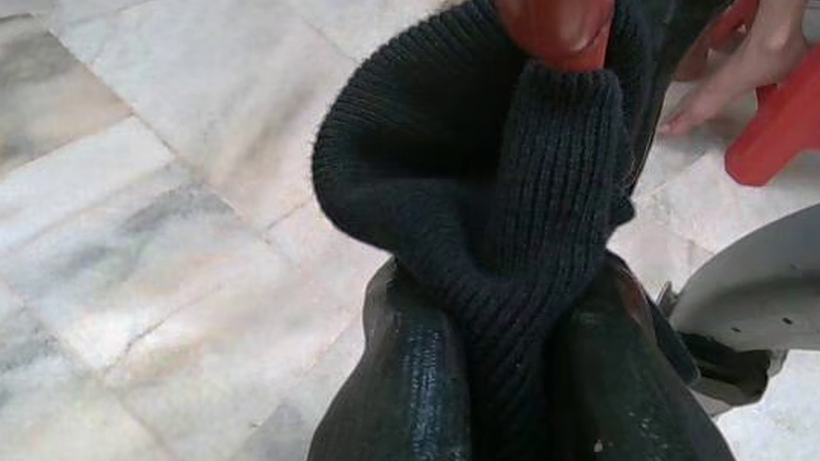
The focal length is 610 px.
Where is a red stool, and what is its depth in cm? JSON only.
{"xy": [816, 84], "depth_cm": 83.1}
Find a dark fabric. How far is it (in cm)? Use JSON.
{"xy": [527, 138], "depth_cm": 7.0}
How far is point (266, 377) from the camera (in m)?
0.77
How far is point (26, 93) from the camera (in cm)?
91.6
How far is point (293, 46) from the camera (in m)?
1.00
